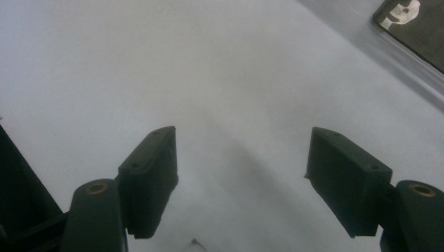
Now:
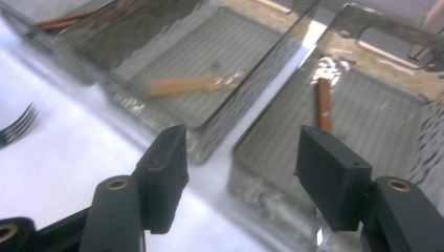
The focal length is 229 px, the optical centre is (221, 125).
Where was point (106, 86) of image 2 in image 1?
out of view
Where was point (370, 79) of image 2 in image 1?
out of view
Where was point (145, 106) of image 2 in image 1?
out of view
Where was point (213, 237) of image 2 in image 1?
[351, 74]
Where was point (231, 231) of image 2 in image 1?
[375, 71]
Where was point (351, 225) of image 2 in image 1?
on the gripper
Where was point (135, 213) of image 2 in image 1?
on the gripper
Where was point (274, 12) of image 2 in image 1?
out of view
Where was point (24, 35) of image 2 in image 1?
out of view
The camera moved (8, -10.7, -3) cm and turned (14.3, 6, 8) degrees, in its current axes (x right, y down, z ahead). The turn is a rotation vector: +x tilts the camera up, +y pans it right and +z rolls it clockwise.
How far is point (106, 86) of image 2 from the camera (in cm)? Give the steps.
Match in image 1: out of view, so can't triangulate
Estimated depth ~ 23.4 cm
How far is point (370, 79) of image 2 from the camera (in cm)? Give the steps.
Match in image 1: out of view, so can't triangulate
Estimated depth ~ 31.7 cm
